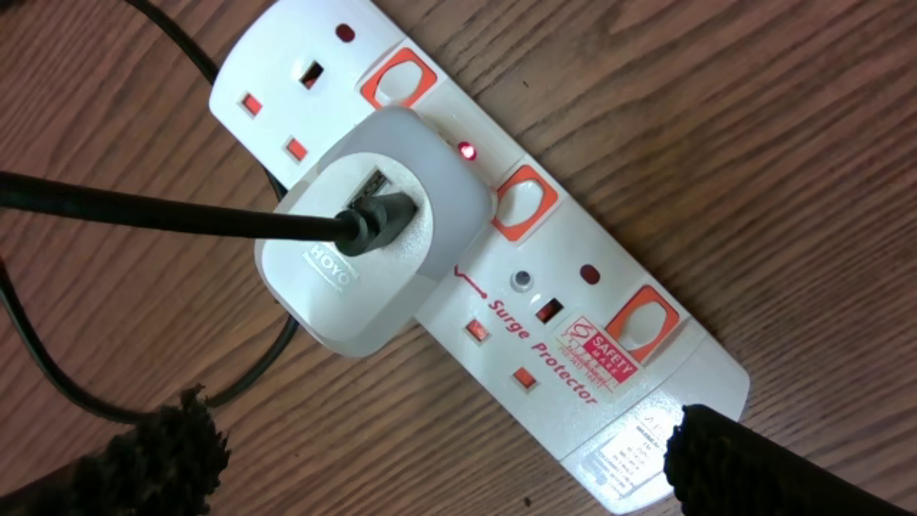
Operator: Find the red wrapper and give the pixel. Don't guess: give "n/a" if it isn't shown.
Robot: n/a
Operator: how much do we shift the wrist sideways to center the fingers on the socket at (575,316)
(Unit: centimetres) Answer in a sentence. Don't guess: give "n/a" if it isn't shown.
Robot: Laterally, the socket at (575,316) lies away from the gripper tips by 3.7 cm to the right.
